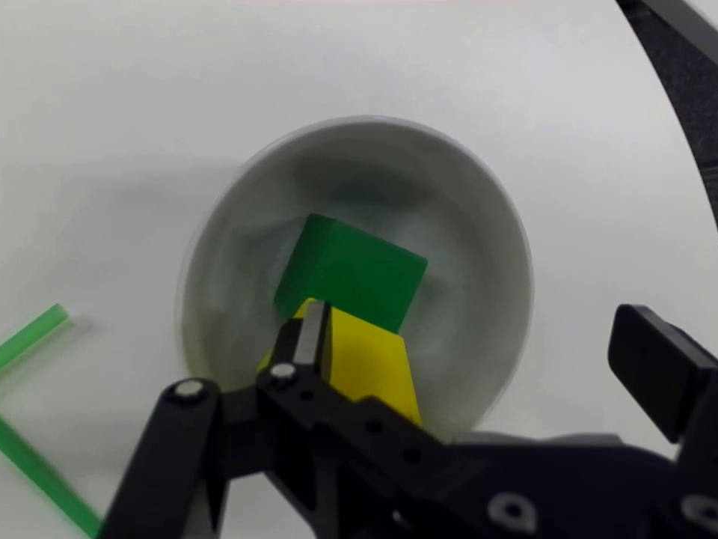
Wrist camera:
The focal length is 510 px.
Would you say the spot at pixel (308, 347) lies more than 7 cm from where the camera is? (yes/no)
Yes
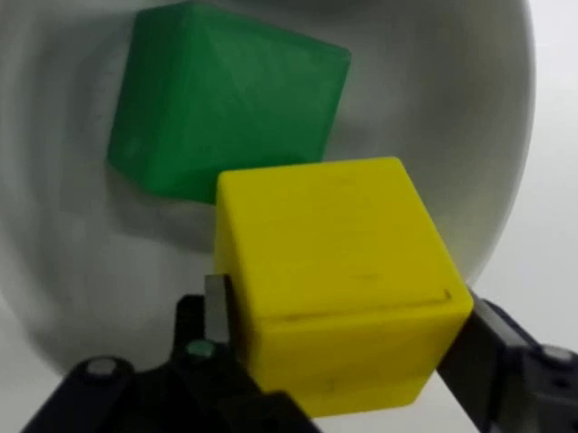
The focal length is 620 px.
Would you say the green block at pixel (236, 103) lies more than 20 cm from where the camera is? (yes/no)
No
